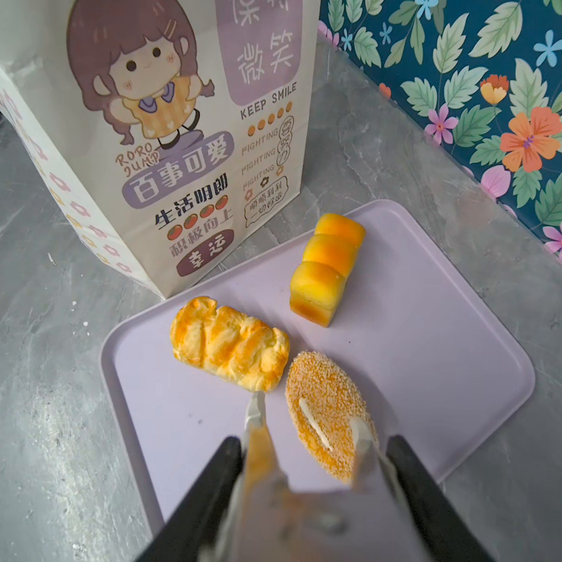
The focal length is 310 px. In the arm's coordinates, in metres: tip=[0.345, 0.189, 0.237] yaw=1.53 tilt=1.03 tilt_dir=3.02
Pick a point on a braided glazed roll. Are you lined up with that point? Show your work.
Braided glazed roll: at (230, 345)
Spot straight below the gripper: (274, 473)
Error right in the picture ≈ -0.047 m
Error up in the picture ≈ 0.091 m
Picture right, in the arm's axes = (cos(yaw), sin(yaw)) = (cos(1.53), sin(1.53)) = (0.041, 0.999)
Picture up, in the arm's axes = (-sin(yaw), cos(yaw)) = (-0.999, 0.041)
Move = error right * picture right + error up * picture up = -0.047 * (0.041, 0.999) + 0.091 * (-0.999, 0.041) = (-0.093, -0.043) m
Goal = tip + move = (0.345, 0.189) + (-0.093, -0.043) = (0.252, 0.146) m
Distance to move = sqrt((-0.093)^2 + (-0.043)^2) = 0.102 m
Lined up (within 0.02 m)? 0.102 >= 0.02, so no
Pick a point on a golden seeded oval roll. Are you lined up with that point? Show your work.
Golden seeded oval roll: at (322, 403)
Spot straight below the gripper: (274, 473)
Error right in the picture ≈ 0.034 m
Error up in the picture ≈ 0.045 m
Picture right, in the arm's axes = (cos(yaw), sin(yaw)) = (cos(1.53), sin(1.53)) = (0.041, 0.999)
Picture up, in the arm's axes = (-sin(yaw), cos(yaw)) = (-0.999, 0.041)
Move = error right * picture right + error up * picture up = 0.034 * (0.041, 0.999) + 0.045 * (-0.999, 0.041) = (-0.044, 0.036) m
Goal = tip + move = (0.345, 0.189) + (-0.044, 0.036) = (0.301, 0.225) m
Distance to move = sqrt((-0.044)^2 + 0.036^2) = 0.057 m
Lined up (within 0.02 m)? 0.057 >= 0.02, so no
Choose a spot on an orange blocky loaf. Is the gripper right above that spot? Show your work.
Orange blocky loaf: at (322, 268)
Spot straight below the gripper: (274, 473)
Error right in the picture ≈ 0.033 m
Error up in the picture ≈ 0.153 m
Picture right, in the arm's axes = (cos(yaw), sin(yaw)) = (cos(1.53), sin(1.53)) = (0.041, 0.999)
Picture up, in the arm's axes = (-sin(yaw), cos(yaw)) = (-0.999, 0.041)
Move = error right * picture right + error up * picture up = 0.033 * (0.041, 0.999) + 0.153 * (-0.999, 0.041) = (-0.151, 0.039) m
Goal = tip + move = (0.345, 0.189) + (-0.151, 0.039) = (0.194, 0.228) m
Distance to move = sqrt((-0.151)^2 + 0.039^2) = 0.156 m
Lined up (within 0.02 m)? 0.156 >= 0.02, so no
